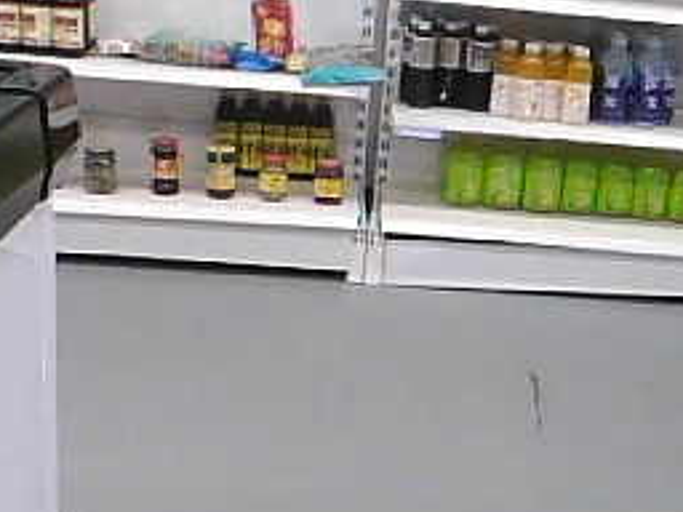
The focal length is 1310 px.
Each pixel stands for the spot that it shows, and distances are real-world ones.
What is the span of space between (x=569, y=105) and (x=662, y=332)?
0.594 m

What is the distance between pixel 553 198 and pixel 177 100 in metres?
0.984

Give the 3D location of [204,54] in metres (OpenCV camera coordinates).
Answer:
(-0.313, -0.468, 3.183)

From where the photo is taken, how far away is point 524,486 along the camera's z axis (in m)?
2.197

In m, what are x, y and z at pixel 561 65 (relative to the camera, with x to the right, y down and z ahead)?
(0.525, -0.454, 3.127)

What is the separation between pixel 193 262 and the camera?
3.247m

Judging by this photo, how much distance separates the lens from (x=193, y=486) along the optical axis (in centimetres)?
214.8

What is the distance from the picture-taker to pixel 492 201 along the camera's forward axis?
3.342 meters

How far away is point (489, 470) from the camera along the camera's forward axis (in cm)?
224.7

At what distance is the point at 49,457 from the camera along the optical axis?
112.2 centimetres

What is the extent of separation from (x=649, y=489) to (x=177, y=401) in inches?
34.47

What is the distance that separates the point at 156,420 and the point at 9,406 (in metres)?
1.403

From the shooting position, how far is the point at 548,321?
301.6cm

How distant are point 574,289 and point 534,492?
1.094 metres

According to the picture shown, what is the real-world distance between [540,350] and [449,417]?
1.457 ft

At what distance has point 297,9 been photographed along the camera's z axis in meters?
3.430

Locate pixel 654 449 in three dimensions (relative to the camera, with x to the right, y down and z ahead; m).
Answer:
(0.578, 0.358, 2.373)

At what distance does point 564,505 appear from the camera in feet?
7.017
